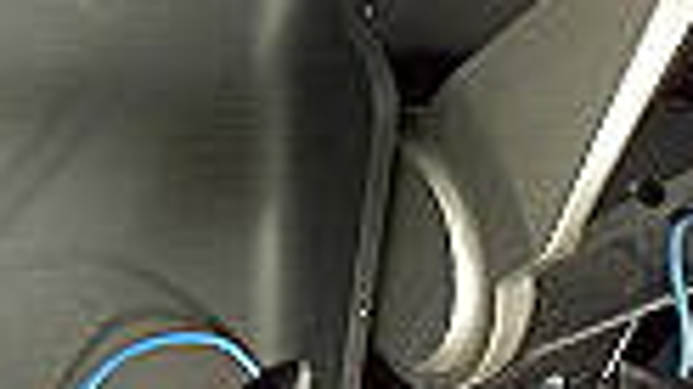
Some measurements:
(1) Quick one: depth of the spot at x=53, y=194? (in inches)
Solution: 7.3in
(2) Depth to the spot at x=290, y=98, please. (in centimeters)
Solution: 21.0cm
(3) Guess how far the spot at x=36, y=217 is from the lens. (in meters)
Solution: 0.185m
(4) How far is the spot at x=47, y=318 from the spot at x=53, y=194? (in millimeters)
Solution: 49mm
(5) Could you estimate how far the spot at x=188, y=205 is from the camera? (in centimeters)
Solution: 21.0cm
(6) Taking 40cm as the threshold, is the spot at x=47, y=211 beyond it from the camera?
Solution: nope
